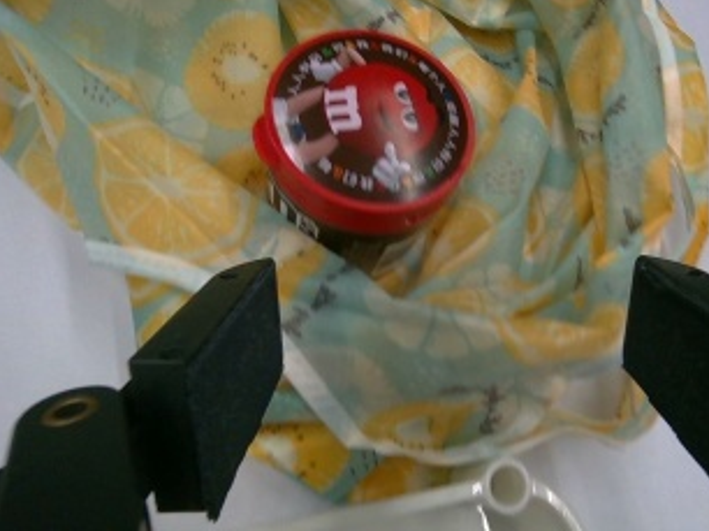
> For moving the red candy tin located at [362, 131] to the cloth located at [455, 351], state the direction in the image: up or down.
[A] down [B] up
[A] down
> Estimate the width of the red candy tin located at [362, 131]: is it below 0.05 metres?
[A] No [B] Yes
[A] No
